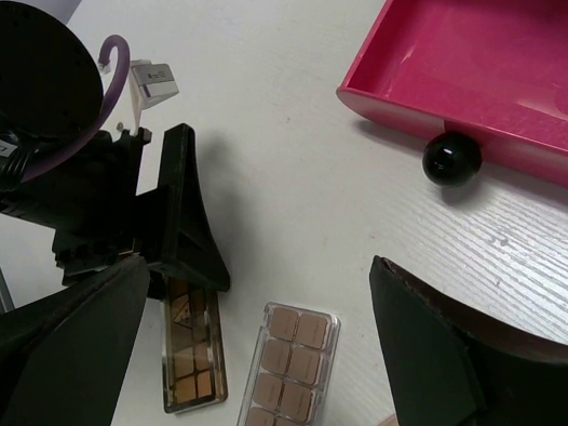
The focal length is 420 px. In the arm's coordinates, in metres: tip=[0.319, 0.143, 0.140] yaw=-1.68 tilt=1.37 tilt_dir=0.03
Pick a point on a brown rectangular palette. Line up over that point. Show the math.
Brown rectangular palette: at (282, 412)
Where the gripper would land: (384, 326)
Gap right in the picture ~ -0.064 m
Gap up in the picture ~ -0.046 m
Picture right, in the arm's axes = (cos(yaw), sin(yaw)) = (cos(-1.68), sin(-1.68)) = (-0.109, -0.994)
Picture up, in the arm's axes = (-sin(yaw), cos(yaw)) = (0.994, -0.109)
Move = gap right * picture right + gap up * picture up = -0.064 * (-0.109, -0.994) + (-0.046) * (0.994, -0.109) = (-0.039, 0.069) m
Goal = tip + move = (0.319, 0.143) + (-0.039, 0.069) = (0.280, 0.212) m
Distance to move = sqrt((-0.039)**2 + 0.069**2) = 0.079 m
Lined up before the move (within 0.02 m)? 0.079 >= 0.02, so no
